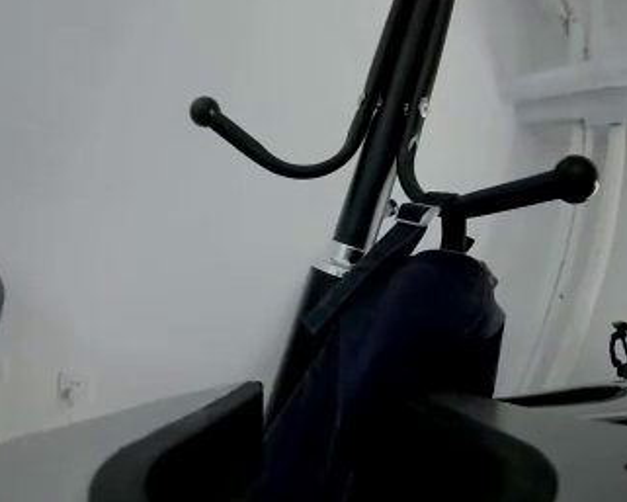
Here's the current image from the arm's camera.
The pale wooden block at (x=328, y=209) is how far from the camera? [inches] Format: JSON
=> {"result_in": null}
